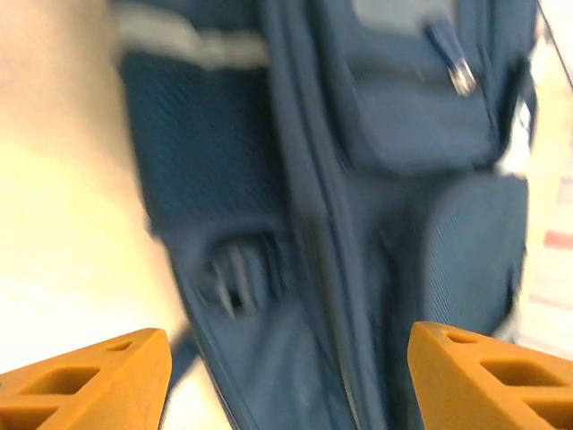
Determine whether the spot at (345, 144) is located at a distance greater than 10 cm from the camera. Yep.
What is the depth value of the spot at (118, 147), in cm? 17.3 cm.
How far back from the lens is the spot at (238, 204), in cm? 14.7 cm.
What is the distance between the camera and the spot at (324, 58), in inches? 5.4 in.
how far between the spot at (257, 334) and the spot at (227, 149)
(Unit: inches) 4.0 in.
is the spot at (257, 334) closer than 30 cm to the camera Yep.
